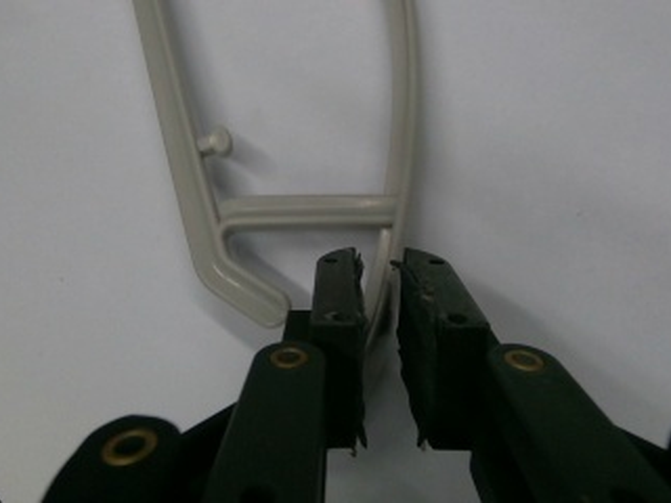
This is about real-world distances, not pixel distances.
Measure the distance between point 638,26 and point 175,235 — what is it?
0.558ft

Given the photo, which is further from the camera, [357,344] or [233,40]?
[233,40]

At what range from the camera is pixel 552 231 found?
135 millimetres

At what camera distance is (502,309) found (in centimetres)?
13.0

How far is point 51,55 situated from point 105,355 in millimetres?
124

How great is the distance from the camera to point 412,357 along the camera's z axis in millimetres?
86

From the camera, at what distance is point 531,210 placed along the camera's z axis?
13.8 cm

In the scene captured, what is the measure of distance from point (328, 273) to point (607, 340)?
8.4cm

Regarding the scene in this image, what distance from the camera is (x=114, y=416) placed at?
0.428 feet

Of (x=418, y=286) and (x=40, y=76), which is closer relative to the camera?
(x=418, y=286)

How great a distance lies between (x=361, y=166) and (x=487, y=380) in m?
0.093

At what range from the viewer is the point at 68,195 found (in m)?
0.156

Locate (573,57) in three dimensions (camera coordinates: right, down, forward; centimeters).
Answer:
(8.0, -6.5, 15.3)

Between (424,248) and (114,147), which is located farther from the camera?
(114,147)

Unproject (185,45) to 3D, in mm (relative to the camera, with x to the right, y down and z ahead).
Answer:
(-57, -78, 172)

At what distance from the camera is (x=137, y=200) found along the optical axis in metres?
0.153

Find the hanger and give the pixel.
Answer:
[309,210]

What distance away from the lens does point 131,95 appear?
0.167 metres
